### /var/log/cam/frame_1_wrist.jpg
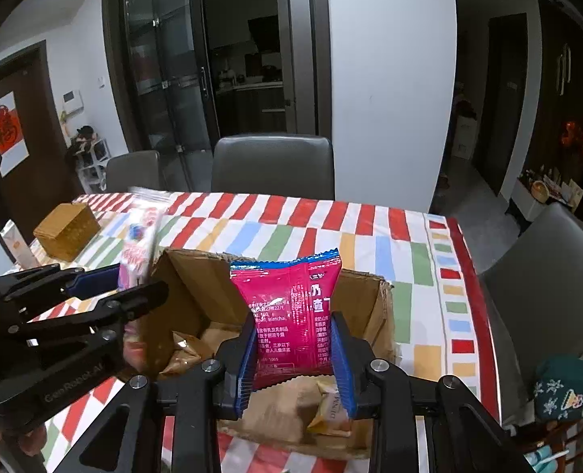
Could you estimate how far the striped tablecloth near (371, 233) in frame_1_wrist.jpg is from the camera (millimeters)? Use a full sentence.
The distance from the camera to the striped tablecloth near (371, 233) in frame_1_wrist.jpg comes out to 479 mm.
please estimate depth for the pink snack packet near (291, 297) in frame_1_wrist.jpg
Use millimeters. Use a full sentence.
The pink snack packet near (291, 297) in frame_1_wrist.jpg appears at a camera distance of 111 mm.
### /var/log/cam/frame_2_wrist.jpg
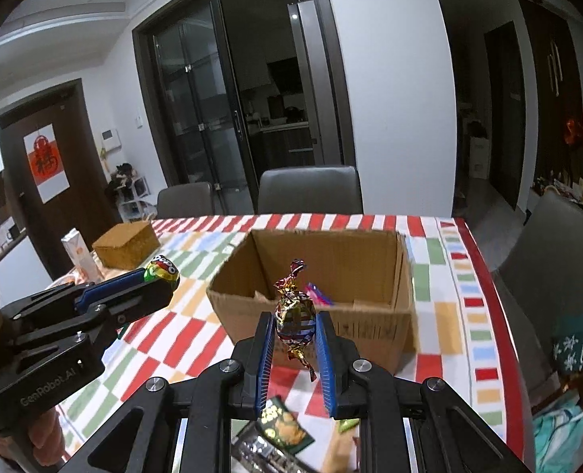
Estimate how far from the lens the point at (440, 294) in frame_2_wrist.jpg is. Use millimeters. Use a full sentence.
The point at (440, 294) in frame_2_wrist.jpg appears at a camera distance of 387 mm.
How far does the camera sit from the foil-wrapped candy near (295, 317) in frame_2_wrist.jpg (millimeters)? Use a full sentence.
The depth of the foil-wrapped candy near (295, 317) in frame_2_wrist.jpg is 115 mm.
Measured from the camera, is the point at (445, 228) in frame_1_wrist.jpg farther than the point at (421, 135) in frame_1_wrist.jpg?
Nope
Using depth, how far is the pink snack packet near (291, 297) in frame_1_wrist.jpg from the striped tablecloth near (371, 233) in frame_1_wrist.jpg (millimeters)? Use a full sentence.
The vector from the pink snack packet near (291, 297) in frame_1_wrist.jpg to the striped tablecloth near (371, 233) in frame_1_wrist.jpg has a length of 402 mm.
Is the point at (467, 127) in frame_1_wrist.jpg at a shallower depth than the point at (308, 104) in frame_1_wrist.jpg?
Nope
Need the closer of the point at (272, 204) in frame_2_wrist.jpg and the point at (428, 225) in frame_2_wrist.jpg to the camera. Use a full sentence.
Of the point at (272, 204) in frame_2_wrist.jpg and the point at (428, 225) in frame_2_wrist.jpg, the lower depth value goes to the point at (428, 225) in frame_2_wrist.jpg.
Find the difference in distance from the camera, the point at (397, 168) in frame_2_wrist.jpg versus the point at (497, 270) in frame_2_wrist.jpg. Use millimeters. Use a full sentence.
The additional distance from the camera to the point at (397, 168) in frame_2_wrist.jpg, beyond the point at (497, 270) in frame_2_wrist.jpg, is 639 mm.
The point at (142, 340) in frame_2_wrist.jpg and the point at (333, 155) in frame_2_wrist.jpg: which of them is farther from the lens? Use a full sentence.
Of the point at (142, 340) in frame_2_wrist.jpg and the point at (333, 155) in frame_2_wrist.jpg, the one with the larger depth is the point at (333, 155) in frame_2_wrist.jpg.
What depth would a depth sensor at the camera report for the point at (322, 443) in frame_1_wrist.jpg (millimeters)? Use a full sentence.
The point at (322, 443) in frame_1_wrist.jpg is at a depth of 201 mm.
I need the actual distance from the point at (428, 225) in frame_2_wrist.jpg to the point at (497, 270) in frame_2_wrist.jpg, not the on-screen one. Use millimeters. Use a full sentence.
The distance from the point at (428, 225) in frame_2_wrist.jpg to the point at (497, 270) in frame_2_wrist.jpg is 400 mm.
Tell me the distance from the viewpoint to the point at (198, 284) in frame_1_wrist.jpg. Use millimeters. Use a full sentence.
The point at (198, 284) in frame_1_wrist.jpg lies at roughly 273 mm from the camera.
